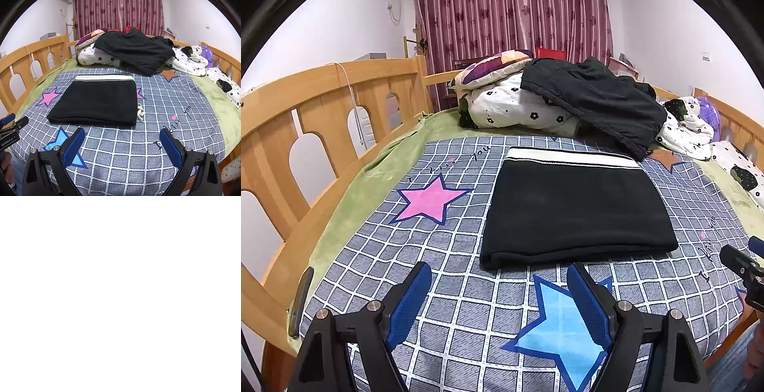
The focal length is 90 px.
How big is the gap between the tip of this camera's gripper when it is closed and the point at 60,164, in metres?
0.096

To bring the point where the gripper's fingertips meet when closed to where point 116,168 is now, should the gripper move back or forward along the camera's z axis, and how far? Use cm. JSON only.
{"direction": "forward", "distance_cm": 5.0}

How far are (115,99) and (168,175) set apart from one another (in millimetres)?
283

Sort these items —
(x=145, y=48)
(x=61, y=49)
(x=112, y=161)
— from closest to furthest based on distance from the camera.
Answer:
1. (x=112, y=161)
2. (x=145, y=48)
3. (x=61, y=49)

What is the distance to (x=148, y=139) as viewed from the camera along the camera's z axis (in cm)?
24.1

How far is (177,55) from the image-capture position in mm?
783

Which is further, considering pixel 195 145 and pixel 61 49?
pixel 61 49

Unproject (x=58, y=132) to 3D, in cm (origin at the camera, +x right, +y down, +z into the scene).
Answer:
(-21.9, 10.0, 25.2)

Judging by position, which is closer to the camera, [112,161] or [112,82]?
[112,161]

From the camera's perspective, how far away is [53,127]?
264mm

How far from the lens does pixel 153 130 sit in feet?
0.868

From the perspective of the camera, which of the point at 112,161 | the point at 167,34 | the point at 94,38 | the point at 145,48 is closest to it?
the point at 112,161

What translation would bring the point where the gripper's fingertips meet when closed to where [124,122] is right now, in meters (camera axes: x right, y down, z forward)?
(0.007, 0.020, 0.131)

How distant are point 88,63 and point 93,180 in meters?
0.763

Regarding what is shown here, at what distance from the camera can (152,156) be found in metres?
0.200

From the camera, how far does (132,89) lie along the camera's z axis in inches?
13.52

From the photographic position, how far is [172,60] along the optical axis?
0.641 m

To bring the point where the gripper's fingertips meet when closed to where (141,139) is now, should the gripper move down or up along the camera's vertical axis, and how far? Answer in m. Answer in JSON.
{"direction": "down", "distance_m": 0.066}

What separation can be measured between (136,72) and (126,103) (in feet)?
1.111

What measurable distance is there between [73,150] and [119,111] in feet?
0.688

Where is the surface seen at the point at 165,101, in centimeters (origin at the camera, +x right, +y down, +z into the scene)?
(18.6, -0.6, 37.0)

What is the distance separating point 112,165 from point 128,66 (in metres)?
0.607

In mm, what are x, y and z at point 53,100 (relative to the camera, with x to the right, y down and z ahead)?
(-362, -13, 395)

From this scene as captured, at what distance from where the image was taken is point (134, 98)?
0.313 m

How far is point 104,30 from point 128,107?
780 mm

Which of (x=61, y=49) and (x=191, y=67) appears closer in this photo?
(x=191, y=67)

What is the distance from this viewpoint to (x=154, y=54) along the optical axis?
50.4 cm
